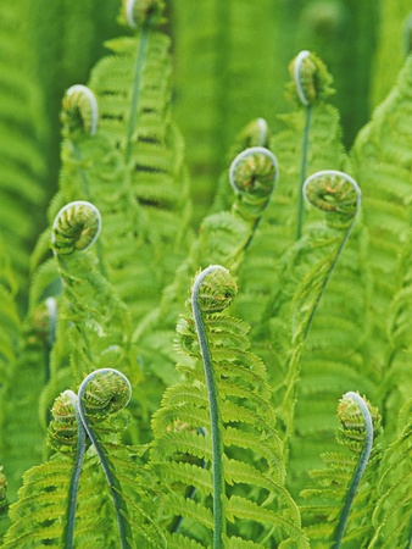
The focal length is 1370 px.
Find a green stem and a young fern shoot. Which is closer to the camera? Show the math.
Green stem: at (213, 414), depth ~ 86.4 cm
Young fern shoot: at (317, 277), depth ~ 97.6 cm
Comparison: 86.4 < 97.6
Closer: green stem
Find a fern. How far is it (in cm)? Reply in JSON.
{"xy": [205, 251], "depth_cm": 106.8}
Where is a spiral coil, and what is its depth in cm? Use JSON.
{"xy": [254, 179], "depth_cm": 98.9}
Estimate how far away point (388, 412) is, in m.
1.066
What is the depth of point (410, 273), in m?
1.031
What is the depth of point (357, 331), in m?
1.087
